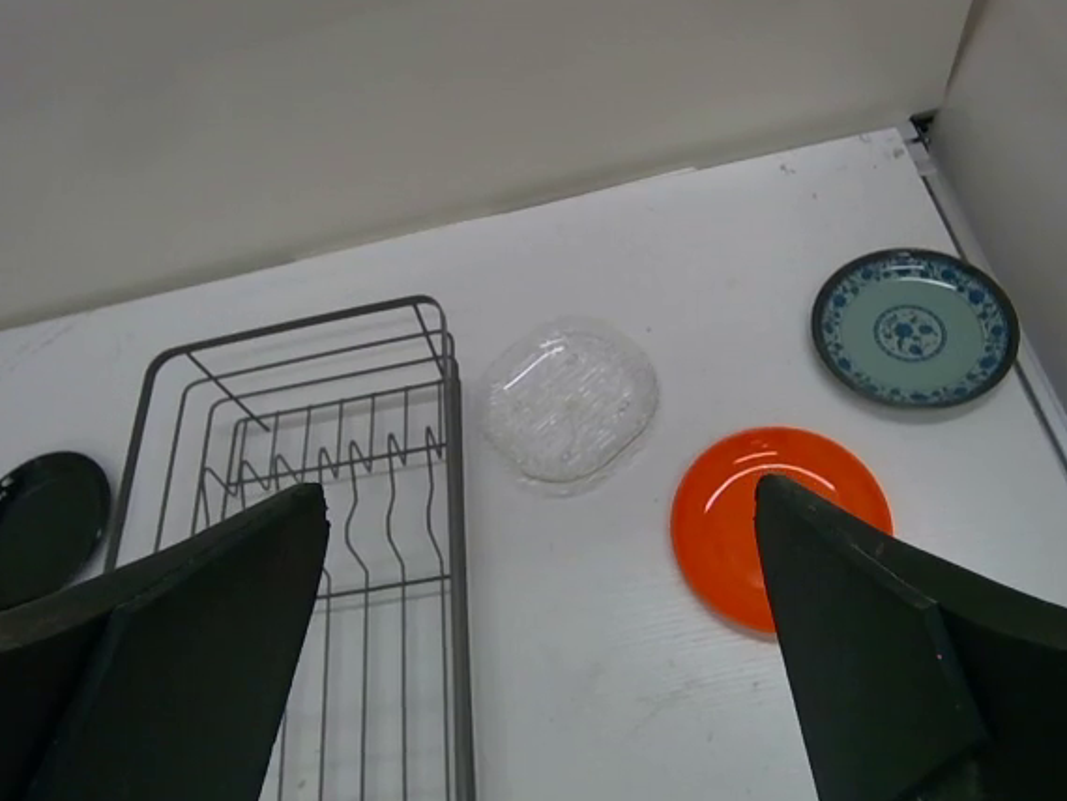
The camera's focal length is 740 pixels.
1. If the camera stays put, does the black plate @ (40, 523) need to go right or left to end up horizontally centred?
right
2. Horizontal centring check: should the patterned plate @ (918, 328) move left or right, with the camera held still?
left
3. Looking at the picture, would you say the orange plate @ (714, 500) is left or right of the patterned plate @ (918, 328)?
left
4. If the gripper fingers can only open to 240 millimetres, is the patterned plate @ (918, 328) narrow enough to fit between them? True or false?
True.
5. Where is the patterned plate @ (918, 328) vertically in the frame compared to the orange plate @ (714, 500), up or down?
up
